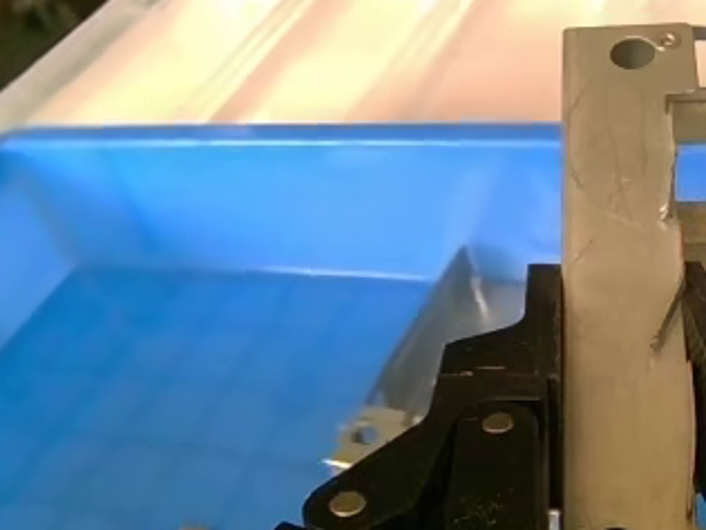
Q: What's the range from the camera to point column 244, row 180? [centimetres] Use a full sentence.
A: Measured from the camera, point column 244, row 180 is 37.8 centimetres away.
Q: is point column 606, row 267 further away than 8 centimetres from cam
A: yes
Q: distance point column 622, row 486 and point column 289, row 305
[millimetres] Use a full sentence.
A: Point column 622, row 486 and point column 289, row 305 are 255 millimetres apart.
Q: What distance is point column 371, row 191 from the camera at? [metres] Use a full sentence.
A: Point column 371, row 191 lies at roughly 0.352 metres from the camera.
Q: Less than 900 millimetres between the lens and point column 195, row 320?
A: yes
